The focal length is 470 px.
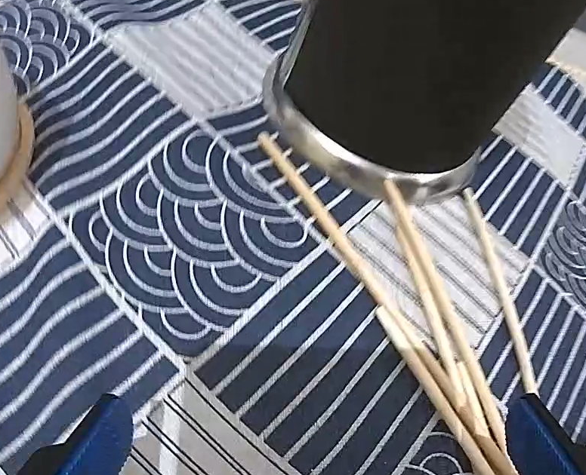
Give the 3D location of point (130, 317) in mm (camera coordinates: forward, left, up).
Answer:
(152, 57, -27)

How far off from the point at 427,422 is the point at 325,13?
0.539 feet

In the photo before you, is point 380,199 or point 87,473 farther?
point 380,199

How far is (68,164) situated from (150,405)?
4.09 inches

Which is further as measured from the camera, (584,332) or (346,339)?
(584,332)

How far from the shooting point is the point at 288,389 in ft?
0.501

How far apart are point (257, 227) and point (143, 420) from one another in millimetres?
85

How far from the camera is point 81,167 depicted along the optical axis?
0.176 meters

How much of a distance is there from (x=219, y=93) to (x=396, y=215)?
3.94 inches

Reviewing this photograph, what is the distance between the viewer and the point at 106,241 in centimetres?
16.3

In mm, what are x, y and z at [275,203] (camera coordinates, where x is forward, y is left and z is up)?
(190, 7, 14)

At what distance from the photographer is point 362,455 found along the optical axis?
14.6cm

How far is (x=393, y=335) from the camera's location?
0.172 m

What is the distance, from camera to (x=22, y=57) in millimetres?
198

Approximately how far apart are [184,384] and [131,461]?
3.2cm

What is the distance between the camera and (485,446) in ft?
0.508

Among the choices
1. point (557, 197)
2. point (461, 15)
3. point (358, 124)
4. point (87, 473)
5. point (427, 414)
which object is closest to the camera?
point (87, 473)

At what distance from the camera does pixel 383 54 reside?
16.2 centimetres

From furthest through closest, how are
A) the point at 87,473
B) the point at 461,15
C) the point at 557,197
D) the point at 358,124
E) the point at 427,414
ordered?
the point at 557,197 > the point at 358,124 > the point at 427,414 > the point at 461,15 > the point at 87,473

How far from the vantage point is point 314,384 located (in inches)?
6.13

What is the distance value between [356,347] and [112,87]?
0.160m

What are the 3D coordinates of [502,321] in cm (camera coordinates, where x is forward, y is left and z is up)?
(18.9, -9.3, -3.7)
